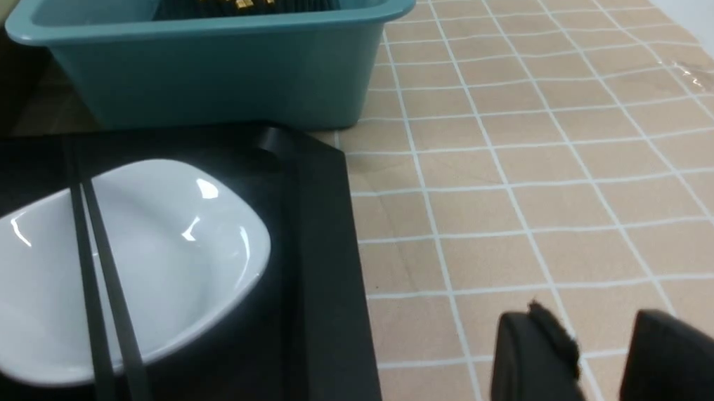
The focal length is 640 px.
**Question:** Any white plate in view?
**Answer:** Yes

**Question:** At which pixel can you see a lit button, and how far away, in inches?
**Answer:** I can't find the lit button in this picture.

**Question:** is there a blue box here
**Answer:** Yes

